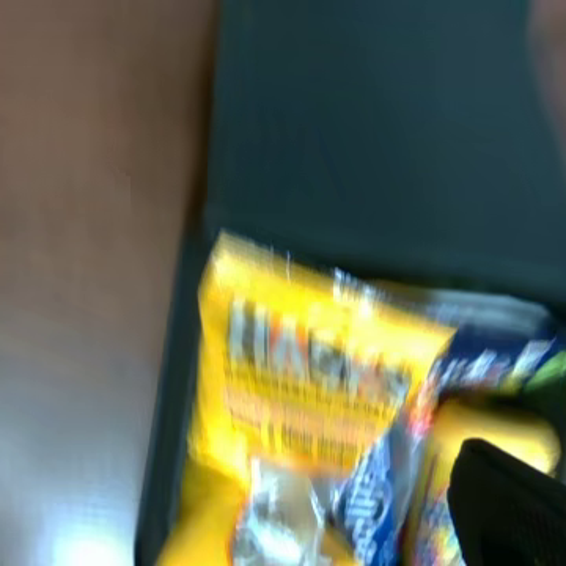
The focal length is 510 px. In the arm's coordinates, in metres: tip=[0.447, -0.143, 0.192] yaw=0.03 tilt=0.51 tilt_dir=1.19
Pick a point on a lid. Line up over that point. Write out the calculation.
Lid: pixel (352, 80)
Spot straight below the gripper: (132, 345)
Error right in the image ≈ 0.125 m
Error up in the image ≈ 0.156 m
Image right, in the arm's axes = (cos(yaw), sin(yaw)) = (cos(0.03), sin(0.03)) = (1.000, 0.030)
Image up, in the arm's axes = (-sin(yaw), cos(yaw)) = (-0.030, 1.000)
Move = error right * image right + error up * image up = 0.125 * (1.000, 0.030) + 0.156 * (-0.030, 1.000) = (0.120, 0.160) m
Goal = tip + move = (0.447, -0.143) + (0.120, 0.160) = (0.567, 0.017) m
Length of the move = sqrt(0.120^2 + 0.160^2) = 0.200 m
Lined up already (within 0.02 m)? 0.200 >= 0.02, so no
